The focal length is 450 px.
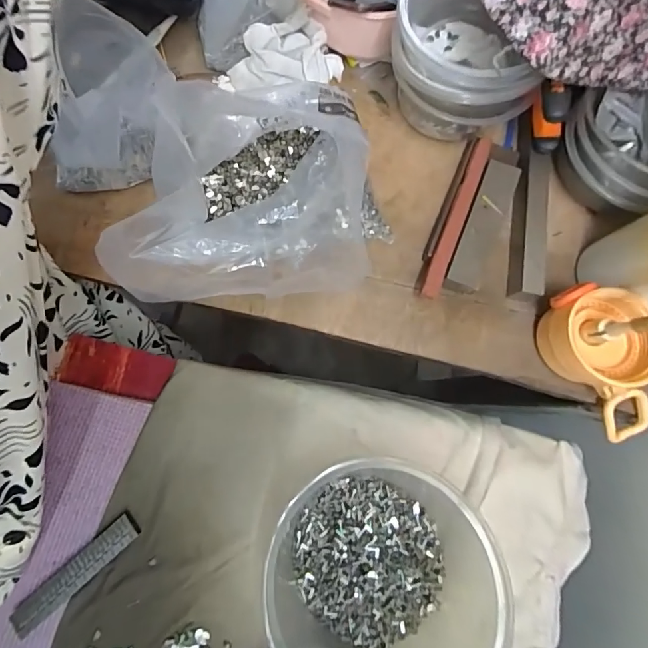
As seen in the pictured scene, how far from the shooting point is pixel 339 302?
14.19 inches

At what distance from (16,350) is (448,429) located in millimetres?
312

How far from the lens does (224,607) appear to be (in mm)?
343

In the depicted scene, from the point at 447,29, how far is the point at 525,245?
18.5cm

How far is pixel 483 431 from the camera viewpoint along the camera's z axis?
39.4 centimetres

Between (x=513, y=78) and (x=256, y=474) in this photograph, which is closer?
(x=513, y=78)

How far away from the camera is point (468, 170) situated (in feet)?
1.19

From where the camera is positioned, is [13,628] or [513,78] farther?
[13,628]

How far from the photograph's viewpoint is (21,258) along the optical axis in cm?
17.7

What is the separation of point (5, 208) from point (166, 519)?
26.6 centimetres

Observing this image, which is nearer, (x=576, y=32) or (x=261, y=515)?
(x=576, y=32)

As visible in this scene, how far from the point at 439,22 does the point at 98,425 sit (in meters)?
0.42

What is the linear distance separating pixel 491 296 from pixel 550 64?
16.9 centimetres

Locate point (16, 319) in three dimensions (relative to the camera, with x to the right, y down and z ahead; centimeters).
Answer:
(-14.0, -0.2, 18.8)

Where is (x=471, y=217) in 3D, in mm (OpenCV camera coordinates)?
(112, -86, 355)

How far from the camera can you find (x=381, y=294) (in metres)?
0.36

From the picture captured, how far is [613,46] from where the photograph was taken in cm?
29.3

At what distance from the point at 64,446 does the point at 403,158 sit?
0.37m

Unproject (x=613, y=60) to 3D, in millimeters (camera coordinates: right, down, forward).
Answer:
(195, -181, 307)

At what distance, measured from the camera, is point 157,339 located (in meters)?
0.45

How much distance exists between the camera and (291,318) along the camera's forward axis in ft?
1.18
